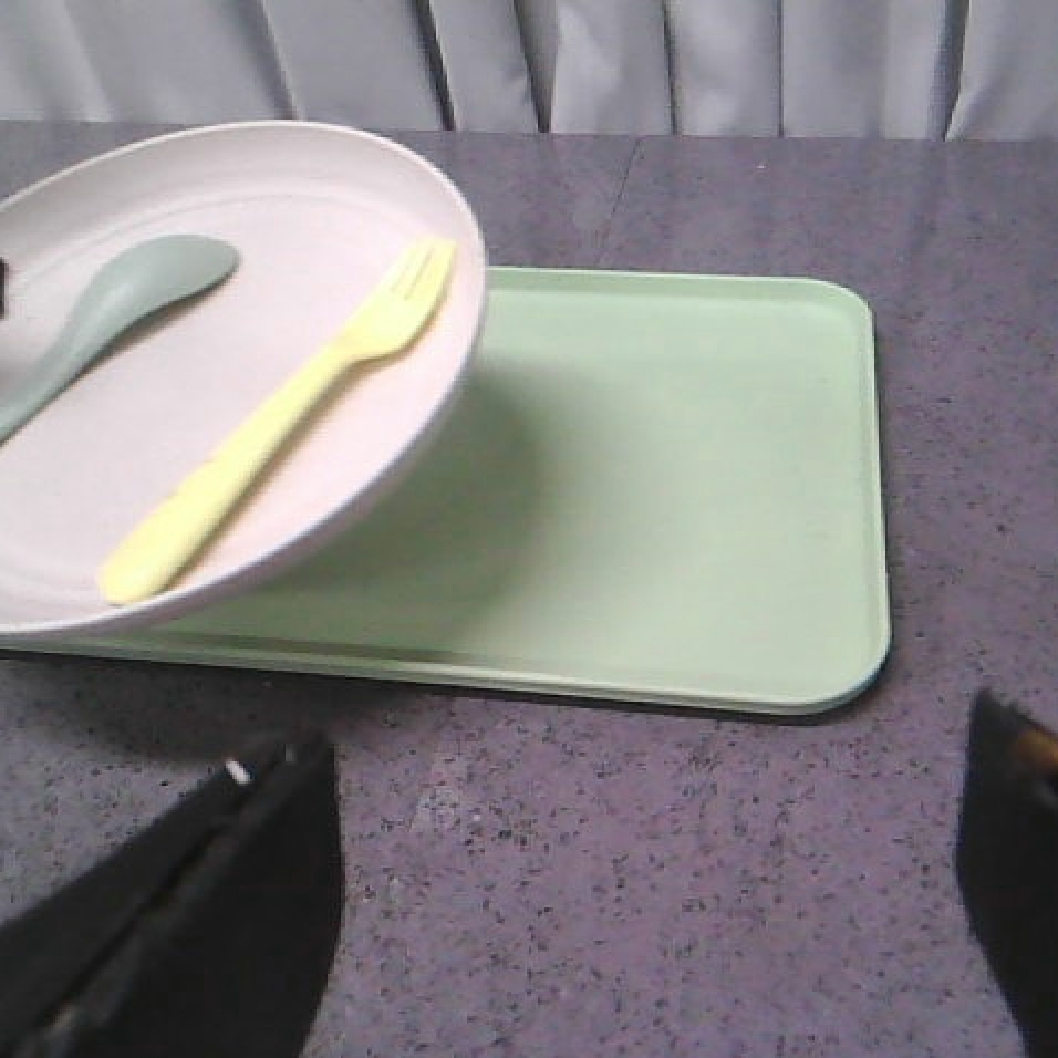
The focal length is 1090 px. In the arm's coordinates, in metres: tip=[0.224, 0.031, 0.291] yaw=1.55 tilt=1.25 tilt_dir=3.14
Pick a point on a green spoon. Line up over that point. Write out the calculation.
Green spoon: at (164, 271)
Spot straight below the gripper: below the picture
Error right in the picture ≈ -0.183 m
Error up in the picture ≈ 0.307 m
Picture right, in the arm's axes = (cos(yaw), sin(yaw)) = (cos(1.55), sin(1.55)) = (0.021, 1.000)
Picture up, in the arm's axes = (-sin(yaw), cos(yaw)) = (-1.000, 0.021)
Move = error right × picture right + error up × picture up = -0.183 × (0.021, 1.000) + 0.307 × (-1.000, 0.021) = (-0.311, -0.177) m
Target = tip + move = (0.224, 0.031) + (-0.311, -0.177) = (-0.087, -0.146) m
Length of the move = √((-0.311)² + (-0.177)²) = 0.358 m
Lined up already (within 0.02 m)? 0.358 ≥ 0.02, so no
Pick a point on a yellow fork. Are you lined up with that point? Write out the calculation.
Yellow fork: at (164, 543)
Spot straight below the gripper: below the picture
Error right in the picture ≈ -0.154 m
Error up in the picture ≈ 0.185 m
Picture right, in the arm's axes = (cos(yaw), sin(yaw)) = (cos(1.55), sin(1.55)) = (0.021, 1.000)
Picture up, in the arm's axes = (-sin(yaw), cos(yaw)) = (-1.000, 0.021)
Move = error right × picture right + error up × picture up = -0.154 × (0.021, 1.000) + 0.185 × (-1.000, 0.021) = (-0.188, -0.150) m
Target = tip + move = (0.224, 0.031) + (-0.188, -0.150) = (0.036, -0.119) m
Length of the move = √((-0.188)² + (-0.150)²) = 0.241 m
Lined up (within 0.02 m)? 0.241 ≥ 0.02, so no
